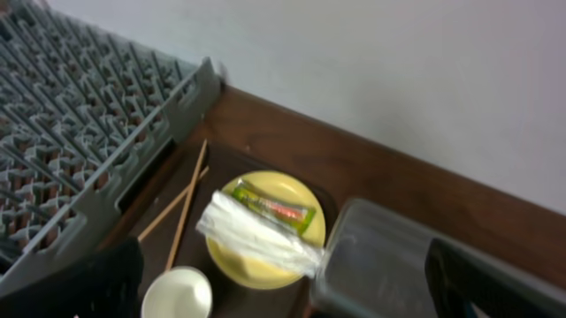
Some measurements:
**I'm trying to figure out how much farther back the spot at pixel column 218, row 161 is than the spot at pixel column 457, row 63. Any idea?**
15.1 cm.

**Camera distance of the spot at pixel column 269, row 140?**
57.0 cm.

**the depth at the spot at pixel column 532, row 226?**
49.8 cm.

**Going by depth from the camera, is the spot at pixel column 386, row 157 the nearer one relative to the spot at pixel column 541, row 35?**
No.

